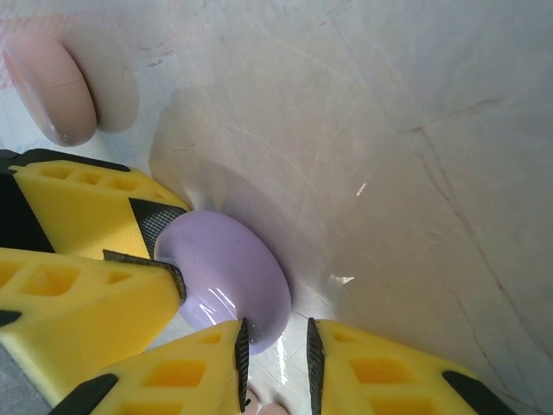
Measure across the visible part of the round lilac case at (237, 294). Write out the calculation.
Actual span ≈ 4.7 cm
Edges: (171, 222), (277, 338)
Span in the image = √((277 − 171)² + (338 − 222)²) = 157 px
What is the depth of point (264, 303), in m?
0.093
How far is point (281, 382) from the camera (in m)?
0.142
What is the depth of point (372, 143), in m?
0.061
